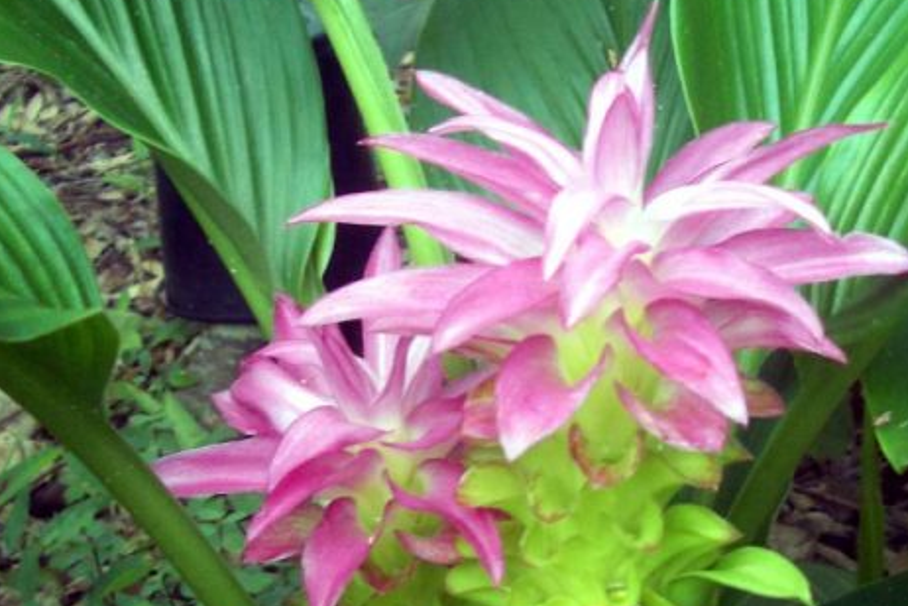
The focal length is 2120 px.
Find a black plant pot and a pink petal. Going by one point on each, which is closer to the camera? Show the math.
Black plant pot: pixel (199, 256), depth ≈ 112.7 cm
Pink petal: pixel (439, 221), depth ≈ 52.3 cm
Compare the depths: 52.3 < 112.7
Closer to the camera: pink petal
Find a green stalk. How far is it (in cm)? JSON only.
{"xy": [207, 587], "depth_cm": 60.7}
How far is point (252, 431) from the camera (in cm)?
57.9
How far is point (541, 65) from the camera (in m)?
0.741
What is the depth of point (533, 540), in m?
0.552
